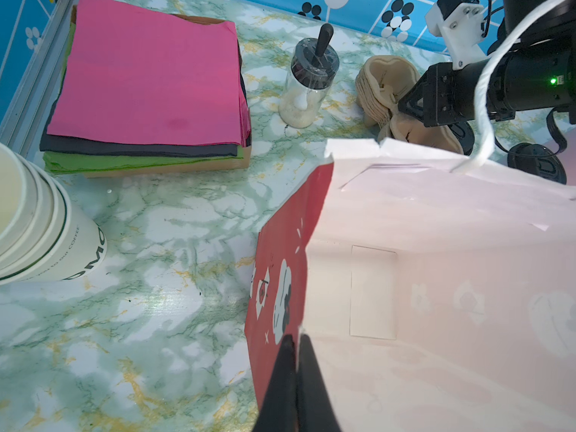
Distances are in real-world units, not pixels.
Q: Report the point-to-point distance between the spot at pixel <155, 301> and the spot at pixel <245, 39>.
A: 0.422 m.
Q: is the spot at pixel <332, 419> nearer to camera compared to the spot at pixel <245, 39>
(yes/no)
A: Yes.
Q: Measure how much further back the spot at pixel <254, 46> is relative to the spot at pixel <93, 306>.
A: 0.154 m.
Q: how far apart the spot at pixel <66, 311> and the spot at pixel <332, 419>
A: 0.337 m.
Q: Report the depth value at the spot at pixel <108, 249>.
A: 0.310 m.
